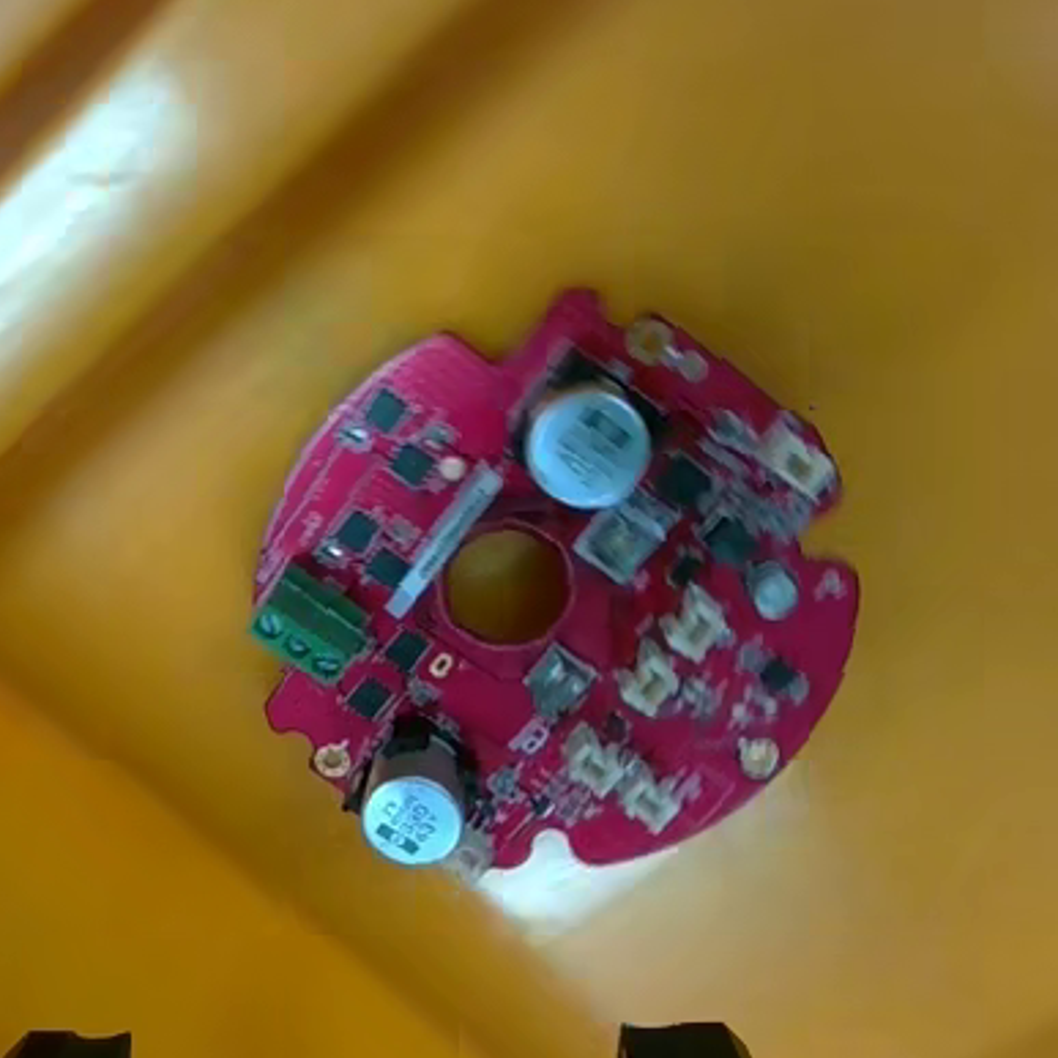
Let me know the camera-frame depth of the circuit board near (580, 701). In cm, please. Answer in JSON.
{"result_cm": 16.9}

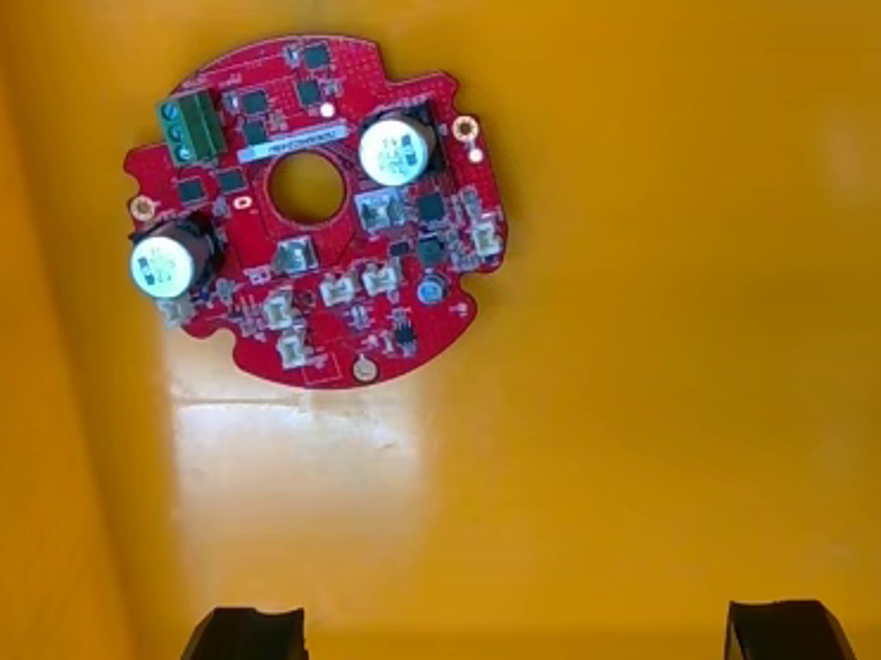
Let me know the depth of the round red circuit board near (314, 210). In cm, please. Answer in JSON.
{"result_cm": 23.4}

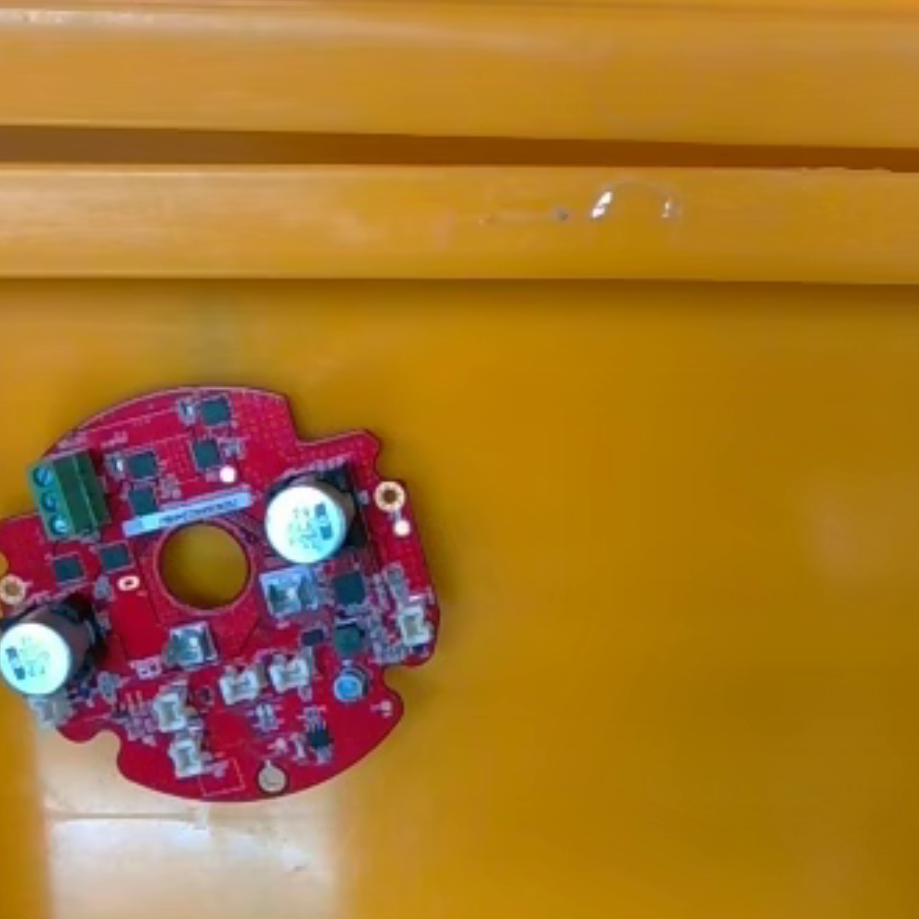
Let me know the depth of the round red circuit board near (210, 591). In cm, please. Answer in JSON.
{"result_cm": 23.4}

